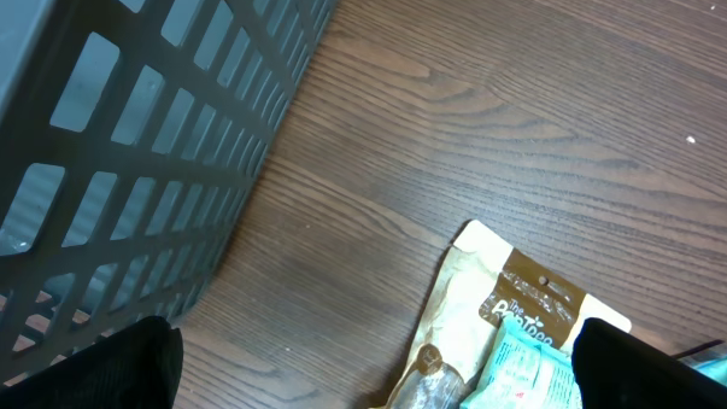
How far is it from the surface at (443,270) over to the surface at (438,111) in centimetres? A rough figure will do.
13 cm.
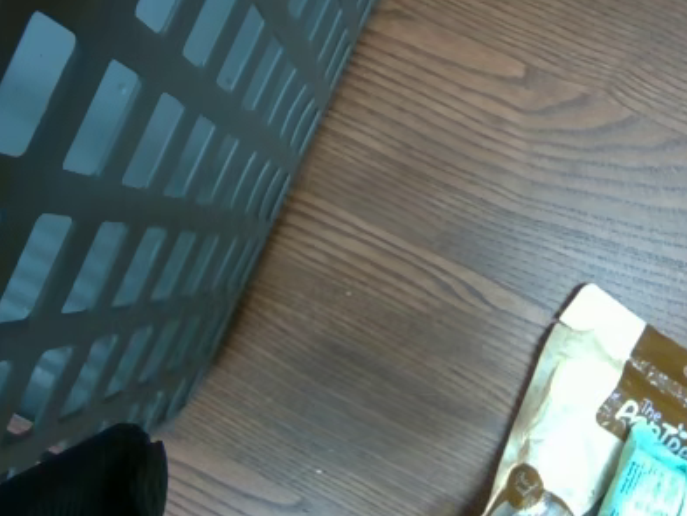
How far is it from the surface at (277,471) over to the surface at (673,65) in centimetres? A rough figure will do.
33 cm.
